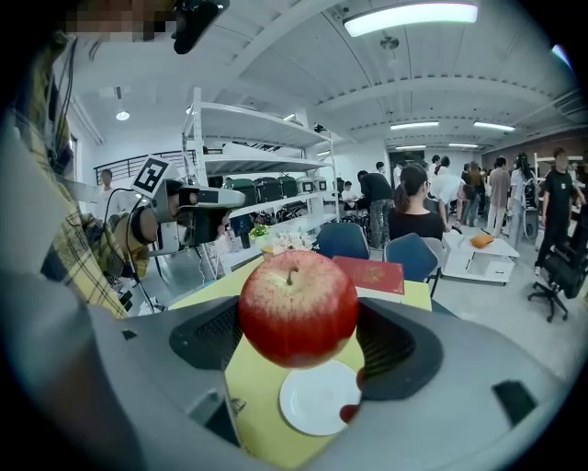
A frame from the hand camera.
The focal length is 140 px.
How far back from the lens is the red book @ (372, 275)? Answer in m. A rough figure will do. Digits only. 0.4
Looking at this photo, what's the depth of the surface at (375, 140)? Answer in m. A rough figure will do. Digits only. 4.4
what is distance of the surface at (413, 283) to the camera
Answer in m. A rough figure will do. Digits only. 0.4
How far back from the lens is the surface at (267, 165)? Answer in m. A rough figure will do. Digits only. 1.4
